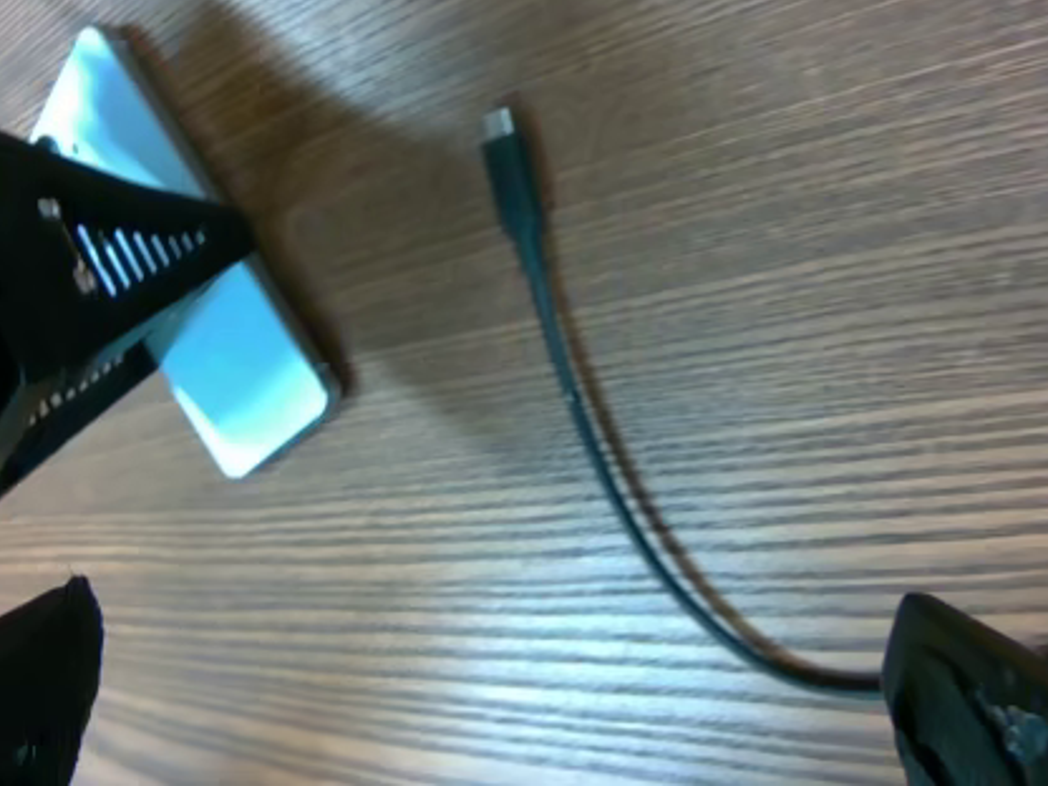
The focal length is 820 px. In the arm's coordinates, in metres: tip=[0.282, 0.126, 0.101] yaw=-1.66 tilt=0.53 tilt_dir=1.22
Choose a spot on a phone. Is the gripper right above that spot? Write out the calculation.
Phone: at (245, 371)
Going straight down, the gripper lands at: (738, 358)
Error right in the image ≈ -0.154 m
Error up in the image ≈ -0.030 m
Image right, in the arm's axes = (cos(yaw), sin(yaw)) = (cos(-1.66), sin(-1.66)) = (-0.089, -0.996)
Image up, in the arm's axes = (-sin(yaw), cos(yaw)) = (0.996, -0.089)
Move = error right × image right + error up × image up = -0.154 × (-0.089, -0.996) + (-0.030) × (0.996, -0.089) = (-0.016, 0.156) m
Target = tip + move = (0.282, 0.126) + (-0.016, 0.156) = (0.266, 0.282) m
Length of the move = √((-0.016)² + 0.156²) = 0.157 m
Lined up (within 0.02 m)? 0.157 ≥ 0.02, so no
